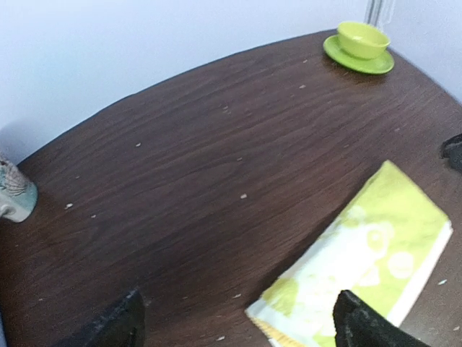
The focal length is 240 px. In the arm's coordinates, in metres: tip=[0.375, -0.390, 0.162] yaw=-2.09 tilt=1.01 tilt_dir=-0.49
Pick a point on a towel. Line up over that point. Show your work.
Towel: pixel (379, 251)
Going straight down, the gripper lands at: (246, 316)
Offset right in the picture ≈ 0.141 m
Offset up in the picture ≈ 0.053 m
Picture right, in the arm's axes = (cos(yaw), sin(yaw)) = (cos(-2.09), sin(-2.09)) = (-0.496, -0.868)
Picture up, in the arm's axes = (-sin(yaw), cos(yaw)) = (0.868, -0.496)
Move = offset right × picture right + offset up × picture up = 0.141 × (-0.496, -0.868) + 0.053 × (0.868, -0.496) = (-0.024, -0.149) m
New position = tip + move = (0.375, -0.390) + (-0.024, -0.149) = (0.351, -0.539) m
Distance to move = √((-0.024)² + (-0.149)²) = 0.151 m
Already lined up (within 0.02 m)? 0.151 ≥ 0.02, so no
